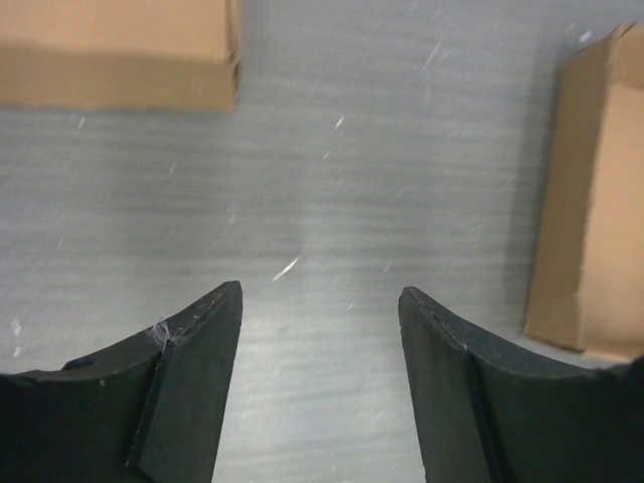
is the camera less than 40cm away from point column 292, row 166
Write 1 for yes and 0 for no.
1

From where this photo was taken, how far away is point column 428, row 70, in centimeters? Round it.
It's about 33cm away.

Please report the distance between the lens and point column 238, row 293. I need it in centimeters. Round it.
Somewhere near 15cm.

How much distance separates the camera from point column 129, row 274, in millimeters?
Approximately 279mm.

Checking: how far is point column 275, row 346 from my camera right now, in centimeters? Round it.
That's 31cm.

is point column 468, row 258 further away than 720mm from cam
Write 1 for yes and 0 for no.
0

